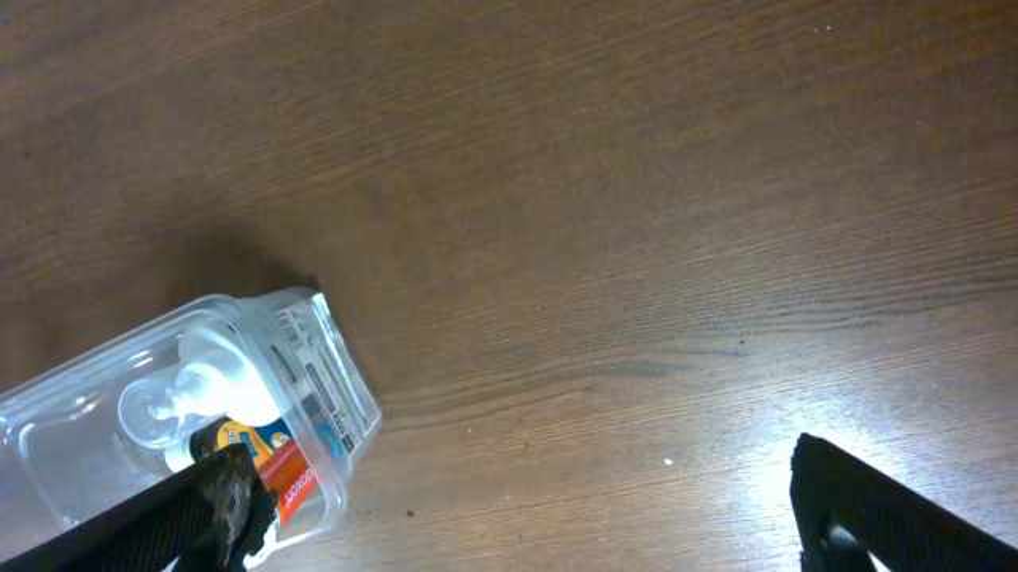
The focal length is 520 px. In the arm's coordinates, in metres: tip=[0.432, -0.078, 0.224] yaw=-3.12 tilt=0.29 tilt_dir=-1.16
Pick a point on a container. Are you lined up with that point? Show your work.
Container: at (245, 358)
Going straight down, the gripper lands at: (546, 280)
Offset right in the image ≈ -0.140 m
Offset up in the image ≈ -0.026 m
Image right, in the arm's axes = (cos(yaw), sin(yaw)) = (cos(-3.12), sin(-3.12)) = (-1.000, -0.022)
Image up, in the arm's axes = (-sin(yaw), cos(yaw)) = (0.022, -1.000)
Move = offset right × image right + offset up × image up = -0.140 × (-1.000, -0.022) + (-0.026) × (0.022, -1.000) = (0.139, 0.029) m
Target = tip + move = (0.432, -0.078) + (0.139, 0.029) = (0.571, -0.049) m
Length of the move = √(0.139² + 0.029²) = 0.142 m
Lined up (within 0.02 m)? 0.142 ≥ 0.02, so no
